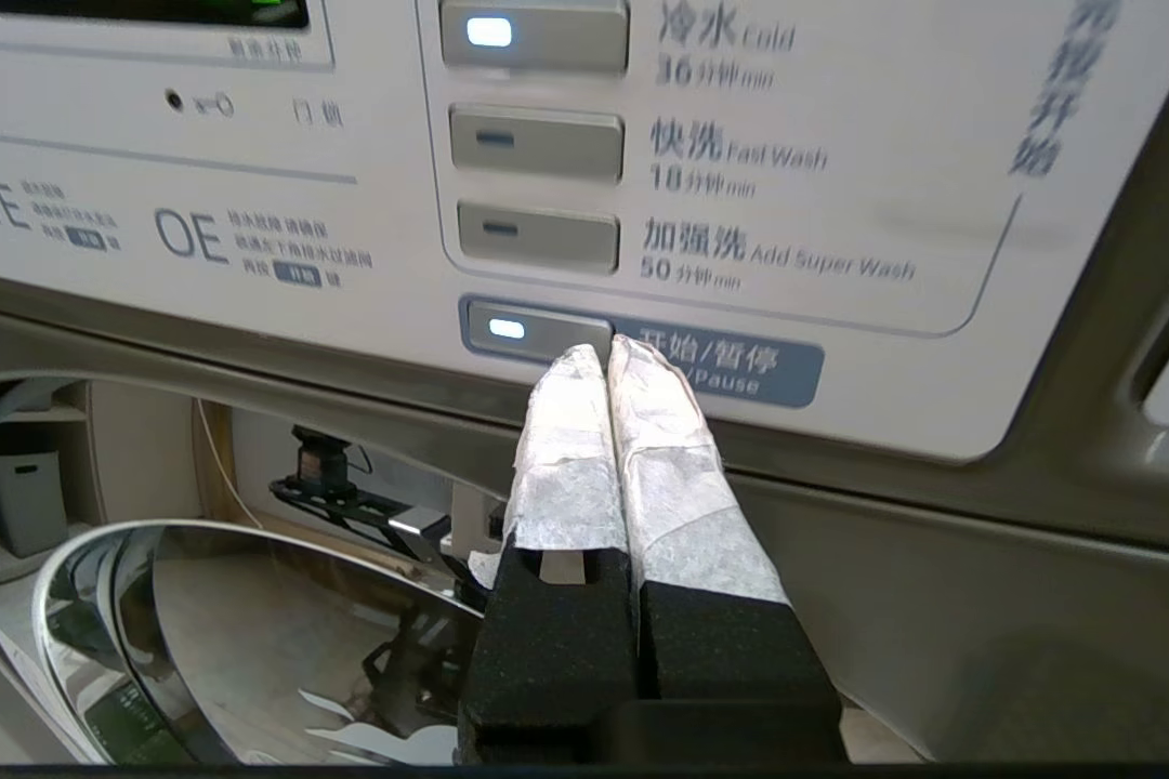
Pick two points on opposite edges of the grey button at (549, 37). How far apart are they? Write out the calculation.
True size ≈ 3.0 cm
Edges: (442, 37), (627, 37)
Apparent size = 627 - 442 = 185 px
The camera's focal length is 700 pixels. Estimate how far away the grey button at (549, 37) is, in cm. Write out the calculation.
Distance = focal length * true size / apparent size = 700 * 3.0 / 185 = 11.4 cm
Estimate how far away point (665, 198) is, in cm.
11.6
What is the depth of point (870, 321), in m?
0.118
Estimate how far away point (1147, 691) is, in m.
0.132
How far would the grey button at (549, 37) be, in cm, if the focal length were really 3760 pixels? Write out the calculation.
Distance = focal length * true size / apparent size = 3760 * 3.0 / 185 = 61.0 cm
